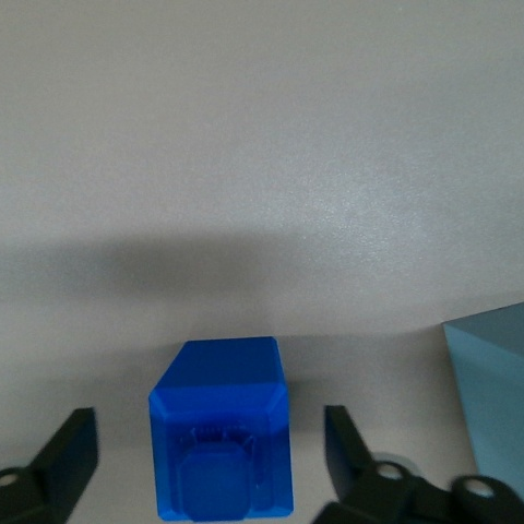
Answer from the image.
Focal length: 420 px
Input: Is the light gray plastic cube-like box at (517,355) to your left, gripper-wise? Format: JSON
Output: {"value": false}
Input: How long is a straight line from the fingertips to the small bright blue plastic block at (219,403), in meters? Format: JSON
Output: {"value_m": 0.020}
